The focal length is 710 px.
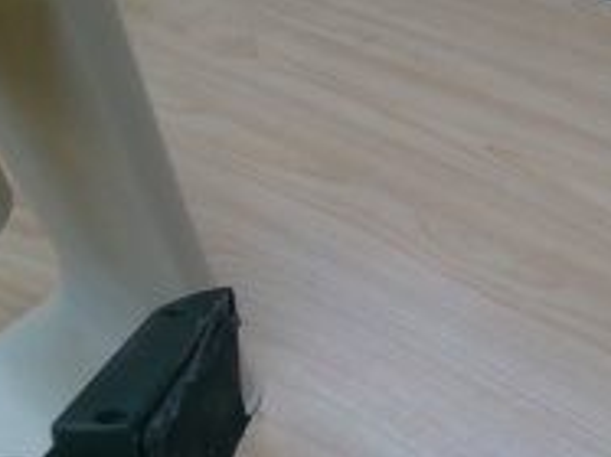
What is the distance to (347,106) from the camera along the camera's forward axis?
39.3 cm

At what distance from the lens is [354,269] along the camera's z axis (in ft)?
0.99

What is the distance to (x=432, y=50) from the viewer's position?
425 mm

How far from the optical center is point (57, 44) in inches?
6.46

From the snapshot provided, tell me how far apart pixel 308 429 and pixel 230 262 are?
9.5 cm

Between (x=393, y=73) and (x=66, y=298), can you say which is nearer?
(x=66, y=298)

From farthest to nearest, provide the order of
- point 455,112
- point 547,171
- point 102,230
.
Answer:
point 455,112 → point 547,171 → point 102,230

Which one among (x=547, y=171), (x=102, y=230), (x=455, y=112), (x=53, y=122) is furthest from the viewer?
(x=455, y=112)

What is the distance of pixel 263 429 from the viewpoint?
0.25 meters

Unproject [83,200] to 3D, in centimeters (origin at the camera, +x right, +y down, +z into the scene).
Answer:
(-6.4, -0.8, 21.9)

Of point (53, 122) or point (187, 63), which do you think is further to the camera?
point (187, 63)

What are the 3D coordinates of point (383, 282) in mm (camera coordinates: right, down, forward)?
(33, 23, 293)

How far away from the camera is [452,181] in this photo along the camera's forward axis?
1.094ft

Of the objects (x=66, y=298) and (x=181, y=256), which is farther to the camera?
(x=66, y=298)

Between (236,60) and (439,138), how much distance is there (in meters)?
0.15

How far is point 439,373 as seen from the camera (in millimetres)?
255

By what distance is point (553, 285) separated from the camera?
0.906ft

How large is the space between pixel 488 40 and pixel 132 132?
11.90 inches

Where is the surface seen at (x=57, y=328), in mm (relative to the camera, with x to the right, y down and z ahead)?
(-95, 39, 288)

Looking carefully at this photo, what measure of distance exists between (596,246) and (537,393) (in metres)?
0.08

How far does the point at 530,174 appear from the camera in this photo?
0.33 meters

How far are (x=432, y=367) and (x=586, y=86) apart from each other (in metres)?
0.20

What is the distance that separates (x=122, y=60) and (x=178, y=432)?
0.12 meters
